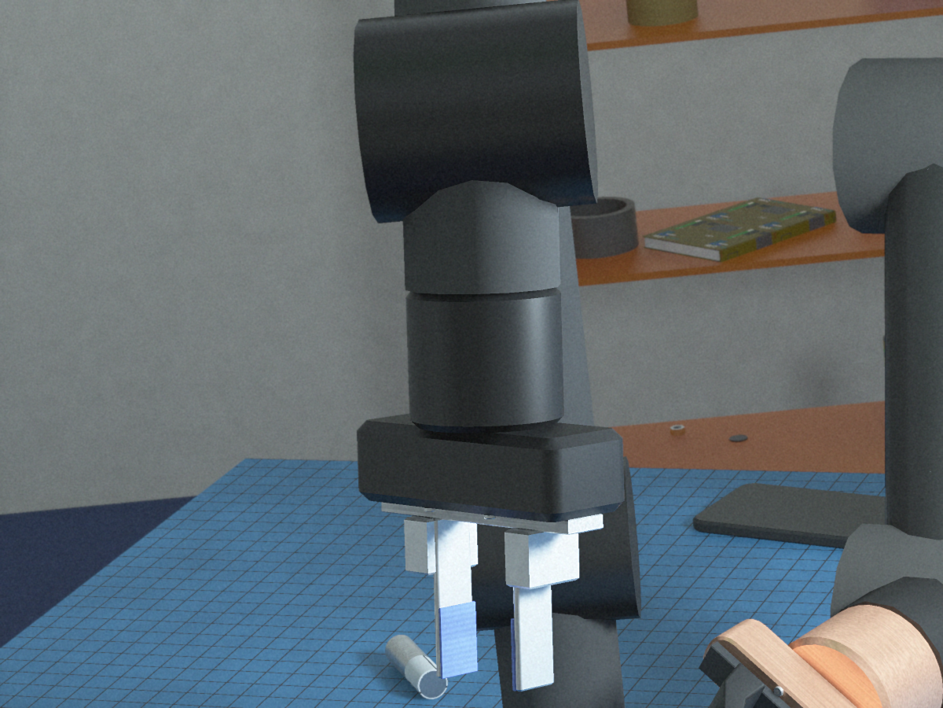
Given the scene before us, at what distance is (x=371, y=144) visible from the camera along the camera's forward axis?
1387 mm

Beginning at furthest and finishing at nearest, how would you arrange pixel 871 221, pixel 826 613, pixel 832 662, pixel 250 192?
pixel 250 192 → pixel 826 613 → pixel 871 221 → pixel 832 662

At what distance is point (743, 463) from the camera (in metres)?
4.18

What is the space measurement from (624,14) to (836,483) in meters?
1.79

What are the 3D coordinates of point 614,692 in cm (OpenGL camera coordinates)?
(7.2, -17.0, -180.1)

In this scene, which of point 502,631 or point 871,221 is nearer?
point 502,631

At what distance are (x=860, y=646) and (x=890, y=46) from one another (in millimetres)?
3305

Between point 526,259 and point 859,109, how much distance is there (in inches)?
22.15

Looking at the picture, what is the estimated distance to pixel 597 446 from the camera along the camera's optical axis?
4.588 feet

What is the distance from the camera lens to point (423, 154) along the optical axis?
4.554ft

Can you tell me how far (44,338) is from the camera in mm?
5112

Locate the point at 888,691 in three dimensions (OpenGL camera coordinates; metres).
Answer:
(0.200, -0.161, -1.716)

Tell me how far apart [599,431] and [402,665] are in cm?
71.5

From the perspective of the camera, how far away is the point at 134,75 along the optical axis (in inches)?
196.73

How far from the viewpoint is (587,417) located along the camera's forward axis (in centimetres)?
175.2

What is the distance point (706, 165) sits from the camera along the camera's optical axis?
197.35 inches

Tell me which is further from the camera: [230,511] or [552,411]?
[230,511]
